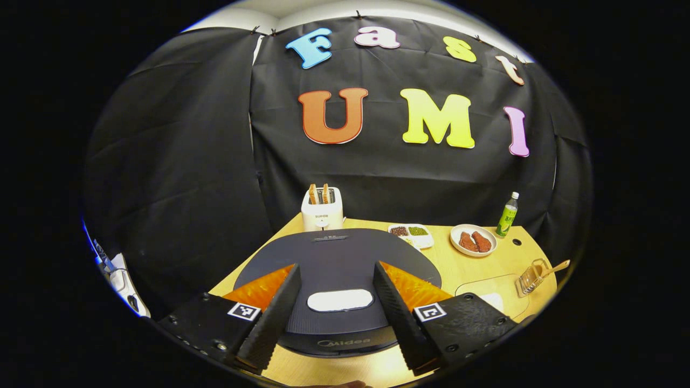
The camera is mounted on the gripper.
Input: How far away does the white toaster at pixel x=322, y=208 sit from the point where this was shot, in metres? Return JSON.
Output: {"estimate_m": 0.485}
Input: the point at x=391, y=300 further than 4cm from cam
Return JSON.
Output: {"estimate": true}
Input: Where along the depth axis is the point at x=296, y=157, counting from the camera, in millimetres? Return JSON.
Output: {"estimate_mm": 752}
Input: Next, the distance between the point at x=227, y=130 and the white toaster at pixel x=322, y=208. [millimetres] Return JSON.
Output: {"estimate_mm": 654}
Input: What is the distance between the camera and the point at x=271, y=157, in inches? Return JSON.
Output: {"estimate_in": 31.5}
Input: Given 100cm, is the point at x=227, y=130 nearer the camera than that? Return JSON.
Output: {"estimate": true}
